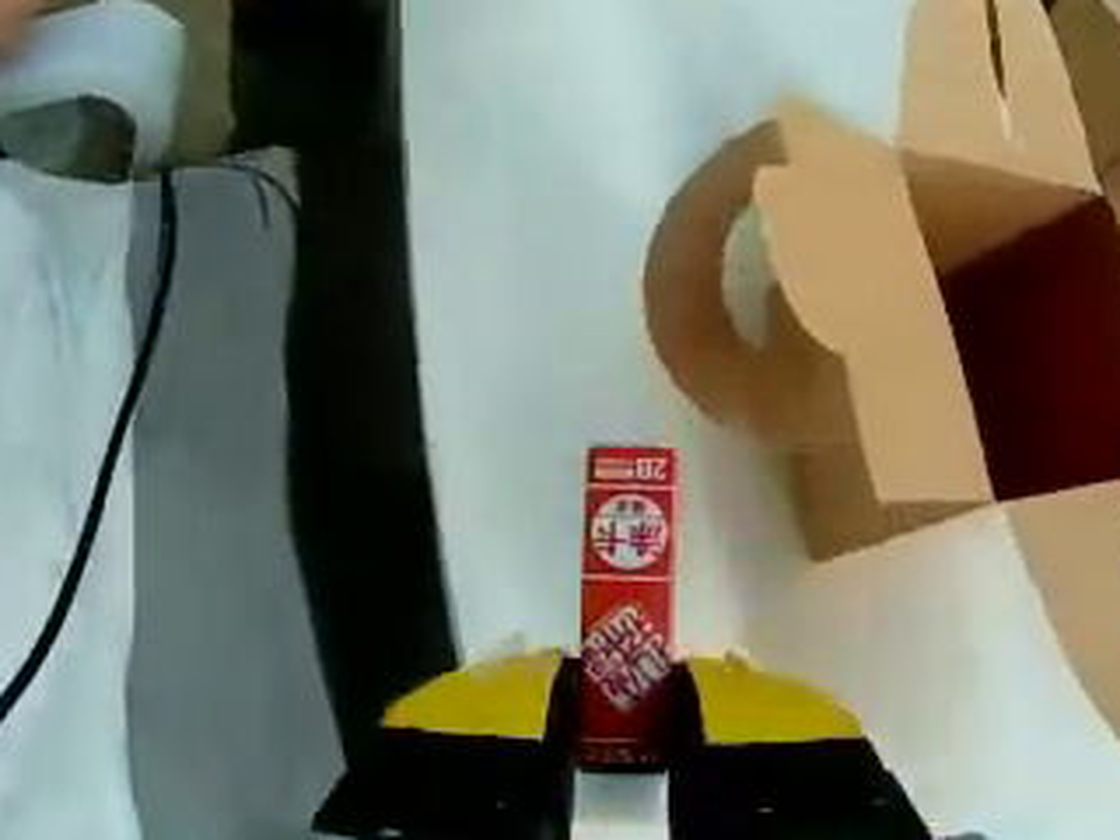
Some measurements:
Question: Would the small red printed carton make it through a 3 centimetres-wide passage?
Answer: yep

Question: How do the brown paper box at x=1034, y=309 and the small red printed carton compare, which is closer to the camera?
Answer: small red printed carton

